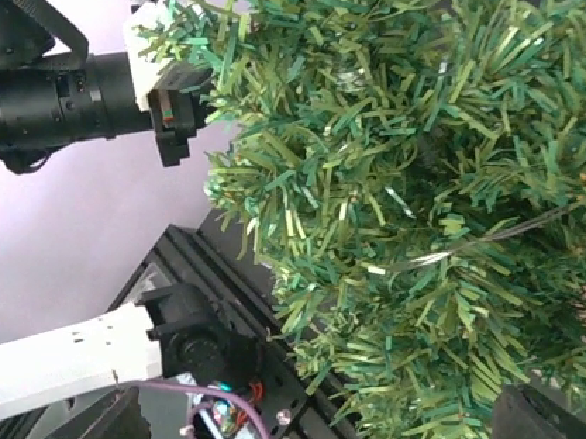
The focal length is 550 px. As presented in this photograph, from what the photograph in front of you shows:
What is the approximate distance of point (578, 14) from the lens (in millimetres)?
174

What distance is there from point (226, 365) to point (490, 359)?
0.401m

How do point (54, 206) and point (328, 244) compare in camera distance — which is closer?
point (328, 244)

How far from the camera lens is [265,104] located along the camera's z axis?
0.614ft

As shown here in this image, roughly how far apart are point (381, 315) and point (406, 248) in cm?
2.9

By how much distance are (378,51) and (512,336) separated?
4.56 inches

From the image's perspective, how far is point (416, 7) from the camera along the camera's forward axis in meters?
0.164

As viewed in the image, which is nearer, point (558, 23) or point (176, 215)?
point (558, 23)

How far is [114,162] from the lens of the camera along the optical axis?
786 millimetres

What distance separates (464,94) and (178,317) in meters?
0.400

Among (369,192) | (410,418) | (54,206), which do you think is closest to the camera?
(369,192)

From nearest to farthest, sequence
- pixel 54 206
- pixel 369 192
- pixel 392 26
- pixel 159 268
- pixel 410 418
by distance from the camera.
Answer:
1. pixel 392 26
2. pixel 369 192
3. pixel 410 418
4. pixel 54 206
5. pixel 159 268

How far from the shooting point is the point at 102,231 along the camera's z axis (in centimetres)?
82.0

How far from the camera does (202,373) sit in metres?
0.545

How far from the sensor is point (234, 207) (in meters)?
0.196

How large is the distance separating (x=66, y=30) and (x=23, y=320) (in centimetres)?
58.9

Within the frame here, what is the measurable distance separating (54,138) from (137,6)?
113 millimetres

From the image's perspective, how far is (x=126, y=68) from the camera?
1.207 ft

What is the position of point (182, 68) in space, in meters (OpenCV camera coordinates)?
(-0.067, -0.091, 0.334)

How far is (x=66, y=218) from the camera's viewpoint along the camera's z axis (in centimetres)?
78.2

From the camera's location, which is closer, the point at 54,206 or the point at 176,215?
the point at 54,206

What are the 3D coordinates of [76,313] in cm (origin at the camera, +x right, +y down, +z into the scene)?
(-33.2, 14.4, 85.2)

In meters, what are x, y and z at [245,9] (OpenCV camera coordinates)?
(-0.014, -0.061, 0.161)
